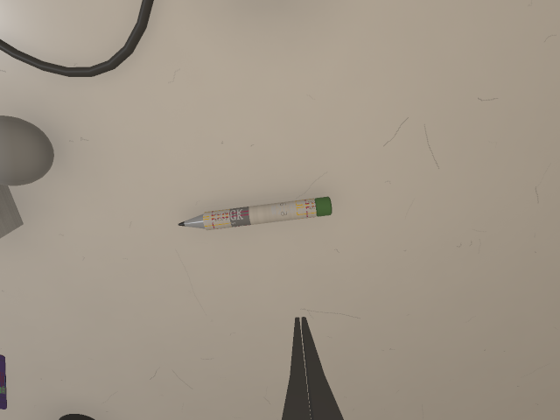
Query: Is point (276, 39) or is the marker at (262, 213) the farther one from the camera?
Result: The marker at (262, 213).
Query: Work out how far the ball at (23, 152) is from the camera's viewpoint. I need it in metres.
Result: 0.161 m.
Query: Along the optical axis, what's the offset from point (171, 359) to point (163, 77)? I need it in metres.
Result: -0.104 m.
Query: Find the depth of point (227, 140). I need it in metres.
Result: 0.190 m.
